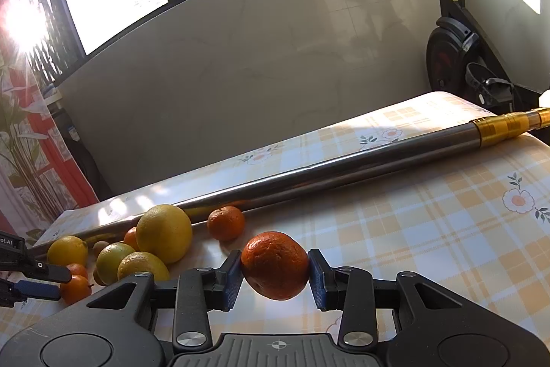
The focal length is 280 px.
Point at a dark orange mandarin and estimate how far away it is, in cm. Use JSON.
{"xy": [275, 264], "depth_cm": 12.1}
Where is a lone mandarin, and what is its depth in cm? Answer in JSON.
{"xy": [226, 222], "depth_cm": 25.5}
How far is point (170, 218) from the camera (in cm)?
25.0
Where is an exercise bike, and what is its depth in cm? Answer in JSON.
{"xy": [463, 50], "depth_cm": 71.7}
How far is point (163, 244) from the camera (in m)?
0.240
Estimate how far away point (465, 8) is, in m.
0.647
